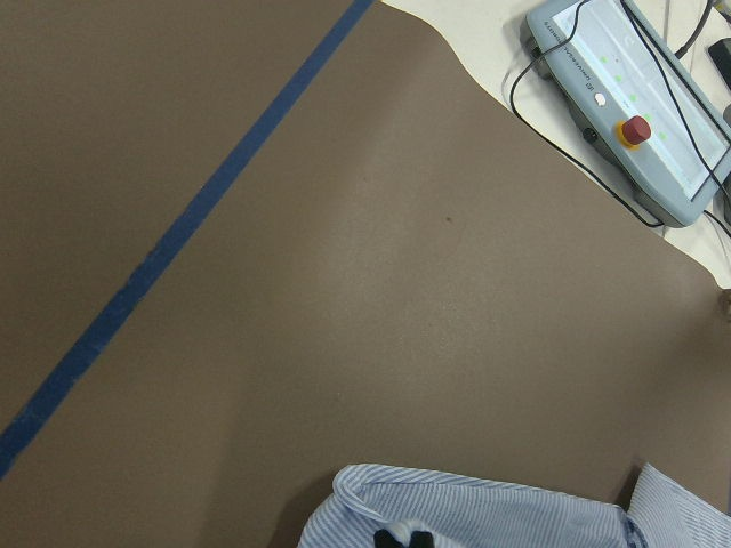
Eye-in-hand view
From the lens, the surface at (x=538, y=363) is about 326 mm away.
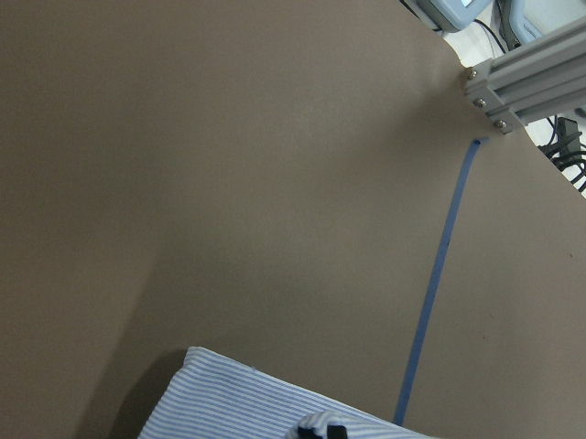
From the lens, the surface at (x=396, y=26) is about 354 mm away.
